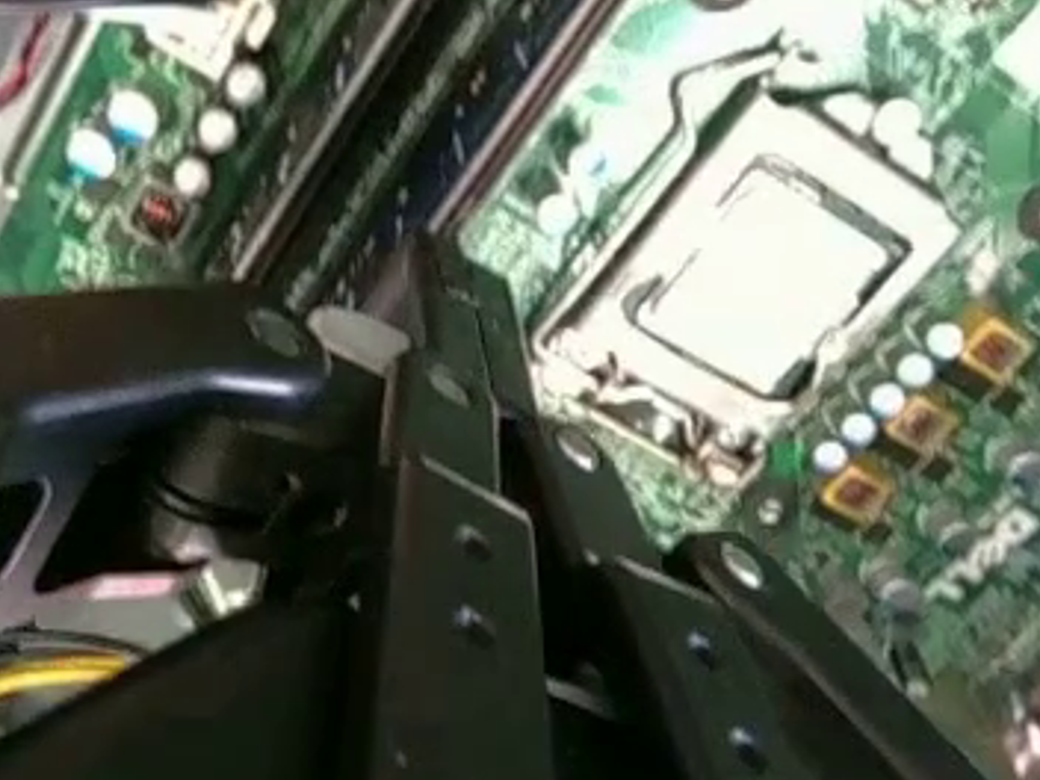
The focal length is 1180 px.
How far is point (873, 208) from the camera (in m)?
0.196
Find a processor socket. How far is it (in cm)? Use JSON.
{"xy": [790, 240], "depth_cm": 20.0}
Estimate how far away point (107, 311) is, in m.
0.107
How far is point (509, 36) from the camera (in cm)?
18.2
